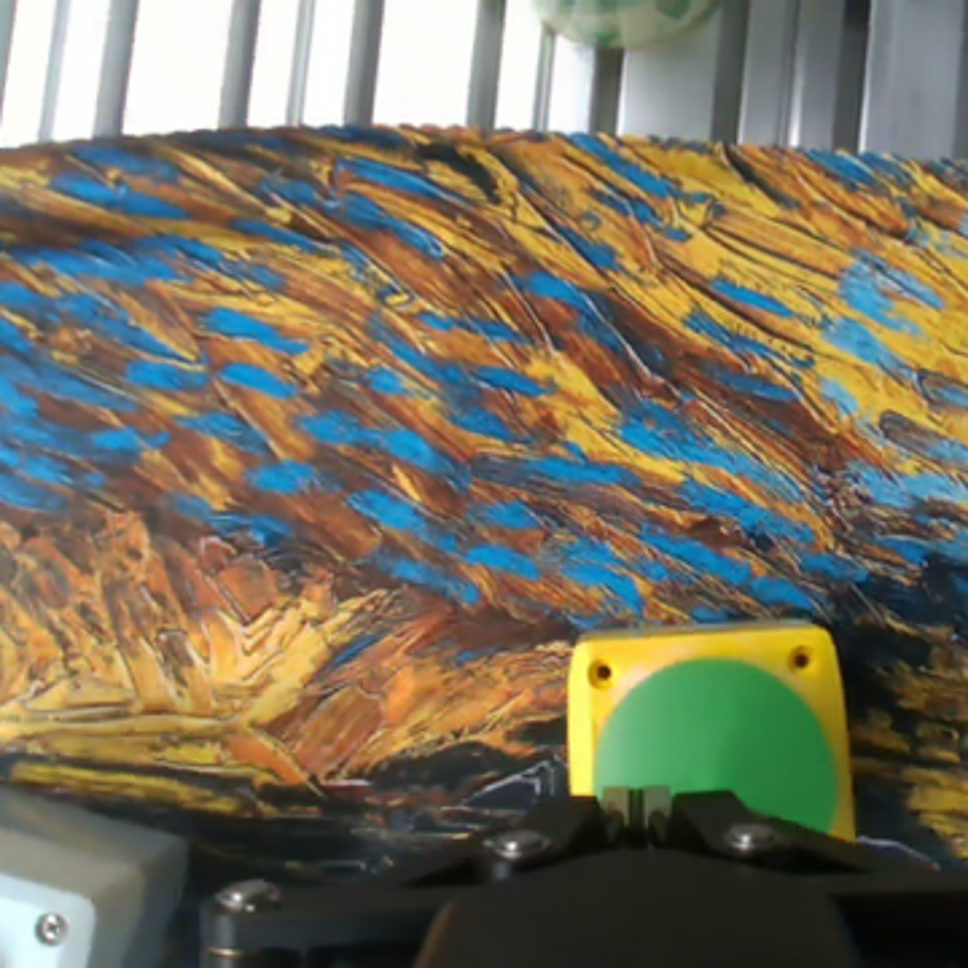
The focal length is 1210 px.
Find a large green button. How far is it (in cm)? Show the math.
Position in the image: (713, 727)
Opposite edges: (611, 715), (828, 755)
Apparent span = √((828 − 611)² + (755 − 715)²) = 221 px
True span ≈ 5.4 cm
Depth = focal length × true span ÷ apparent span = 1210 × 5.4 ÷ 221 = 29.6 cm
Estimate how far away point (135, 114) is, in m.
0.396
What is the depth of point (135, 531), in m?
0.383
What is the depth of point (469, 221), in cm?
38.8
